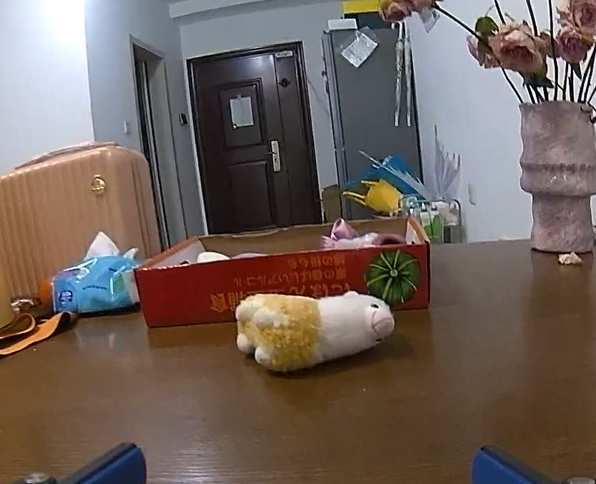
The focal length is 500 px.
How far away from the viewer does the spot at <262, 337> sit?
39 cm
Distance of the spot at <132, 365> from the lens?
46 cm
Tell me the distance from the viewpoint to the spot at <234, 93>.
497 cm
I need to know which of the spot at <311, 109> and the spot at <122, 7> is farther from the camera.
the spot at <311, 109>
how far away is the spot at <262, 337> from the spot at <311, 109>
475 cm
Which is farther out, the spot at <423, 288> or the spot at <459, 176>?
the spot at <459, 176>
